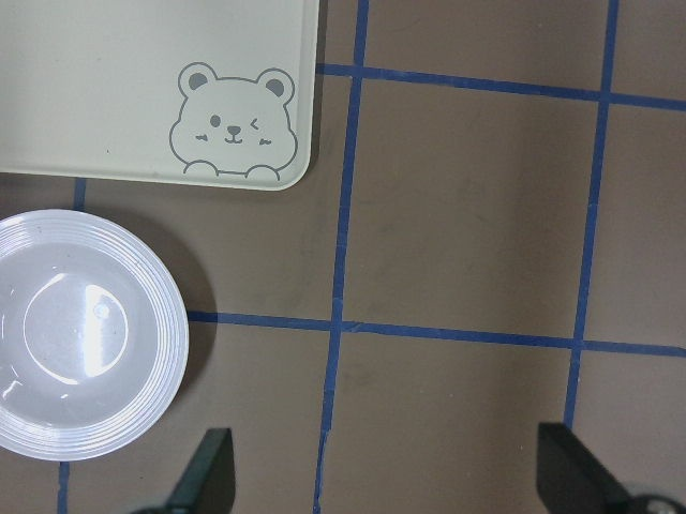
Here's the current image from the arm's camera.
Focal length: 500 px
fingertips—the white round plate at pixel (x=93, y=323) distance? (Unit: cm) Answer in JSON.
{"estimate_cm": 38.6}
